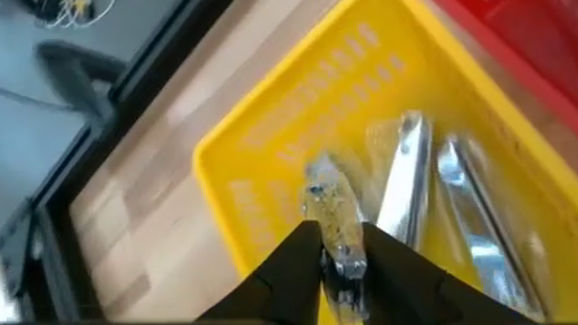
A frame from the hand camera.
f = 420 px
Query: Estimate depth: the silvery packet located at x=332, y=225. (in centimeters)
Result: Looks like 10.0 centimeters.
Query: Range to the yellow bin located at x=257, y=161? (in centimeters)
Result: 20.4 centimeters from the camera.
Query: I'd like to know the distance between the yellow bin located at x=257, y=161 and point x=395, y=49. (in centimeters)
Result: Roughly 8.1 centimeters.
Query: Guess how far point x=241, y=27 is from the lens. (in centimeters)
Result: I'd say 26.3 centimeters.
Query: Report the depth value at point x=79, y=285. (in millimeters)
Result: Maybe 315 millimeters.
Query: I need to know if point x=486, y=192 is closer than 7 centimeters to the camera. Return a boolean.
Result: false
